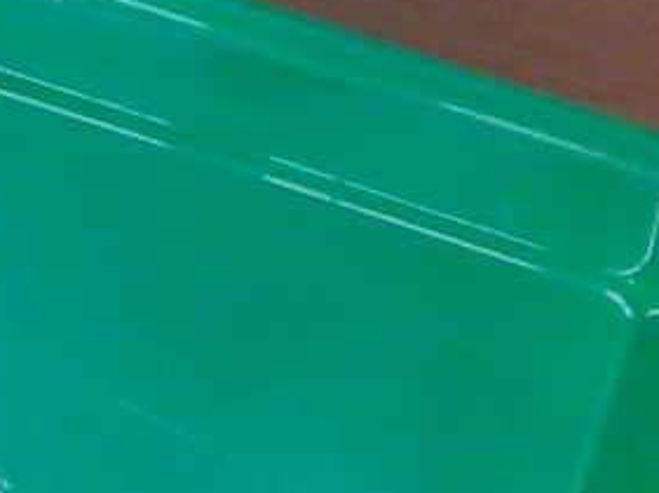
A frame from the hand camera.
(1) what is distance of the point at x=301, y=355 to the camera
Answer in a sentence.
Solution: The depth of the point at x=301, y=355 is 44.9 cm.
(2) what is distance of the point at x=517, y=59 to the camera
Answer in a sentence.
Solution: The depth of the point at x=517, y=59 is 45.4 cm.
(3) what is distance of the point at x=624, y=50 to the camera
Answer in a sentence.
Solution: The depth of the point at x=624, y=50 is 45.5 cm.
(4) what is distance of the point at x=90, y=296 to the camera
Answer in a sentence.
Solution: The depth of the point at x=90, y=296 is 44.4 cm.
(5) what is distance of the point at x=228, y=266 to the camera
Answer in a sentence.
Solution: The depth of the point at x=228, y=266 is 44.7 cm.
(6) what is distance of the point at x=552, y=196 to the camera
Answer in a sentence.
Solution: The depth of the point at x=552, y=196 is 38.3 cm.
